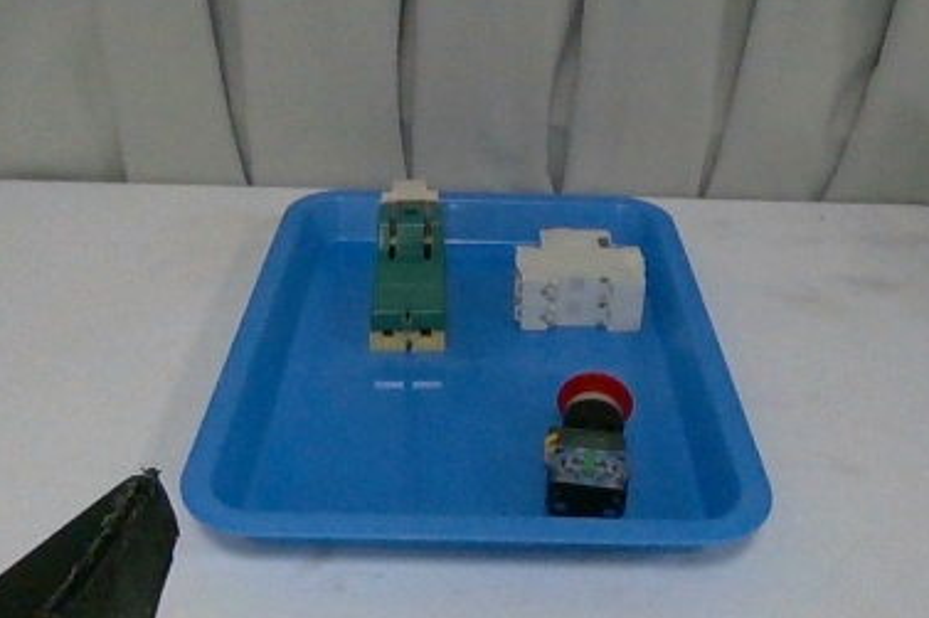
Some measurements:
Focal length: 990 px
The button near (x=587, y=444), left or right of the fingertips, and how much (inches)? 1.9 in right, roughly.
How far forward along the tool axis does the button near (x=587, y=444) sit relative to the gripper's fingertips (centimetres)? Around 28.3 cm to go.
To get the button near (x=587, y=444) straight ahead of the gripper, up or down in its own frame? Go down.
